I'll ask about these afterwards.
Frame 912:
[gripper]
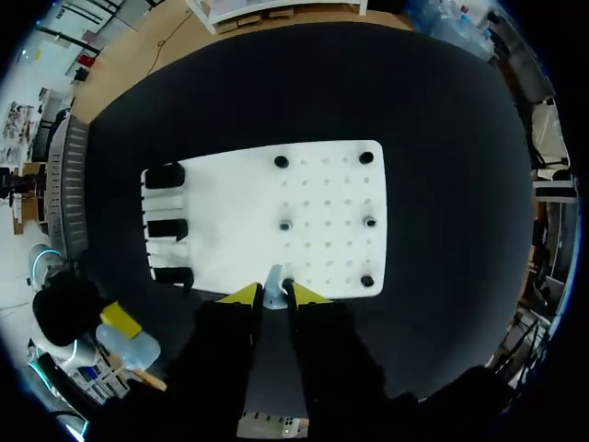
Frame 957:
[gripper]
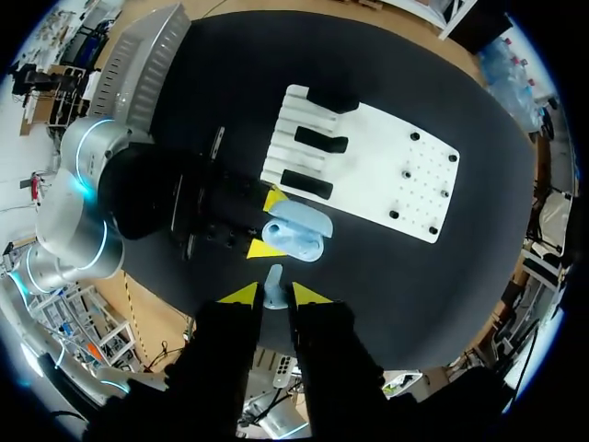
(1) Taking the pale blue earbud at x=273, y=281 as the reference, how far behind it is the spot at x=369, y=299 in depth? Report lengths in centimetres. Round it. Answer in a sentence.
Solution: The gap is 18 cm.
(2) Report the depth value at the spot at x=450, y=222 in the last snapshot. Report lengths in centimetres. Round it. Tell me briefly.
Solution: Maybe 23 cm.
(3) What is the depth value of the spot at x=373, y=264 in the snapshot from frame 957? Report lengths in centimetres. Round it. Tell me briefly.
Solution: Approximately 27 cm.
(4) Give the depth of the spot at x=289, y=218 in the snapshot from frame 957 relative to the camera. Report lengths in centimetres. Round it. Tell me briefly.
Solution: Close to 14 cm.
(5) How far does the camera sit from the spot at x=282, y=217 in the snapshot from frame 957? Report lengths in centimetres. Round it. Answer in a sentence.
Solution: Its depth is about 14 cm.
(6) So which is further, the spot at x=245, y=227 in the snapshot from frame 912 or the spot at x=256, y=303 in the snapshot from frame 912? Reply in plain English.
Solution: Looks like the spot at x=245, y=227 in the snapshot from frame 912.
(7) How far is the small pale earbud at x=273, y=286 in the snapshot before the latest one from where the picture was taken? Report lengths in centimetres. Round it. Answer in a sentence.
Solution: I'd estimate 10 cm.
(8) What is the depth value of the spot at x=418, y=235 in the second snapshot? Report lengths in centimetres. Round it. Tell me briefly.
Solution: Around 25 cm.
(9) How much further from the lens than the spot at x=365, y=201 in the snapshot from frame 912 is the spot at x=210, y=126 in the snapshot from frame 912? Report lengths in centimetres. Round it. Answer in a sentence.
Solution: It's 3 cm deeper.
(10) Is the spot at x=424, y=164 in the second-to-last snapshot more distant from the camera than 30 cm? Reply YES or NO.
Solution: NO
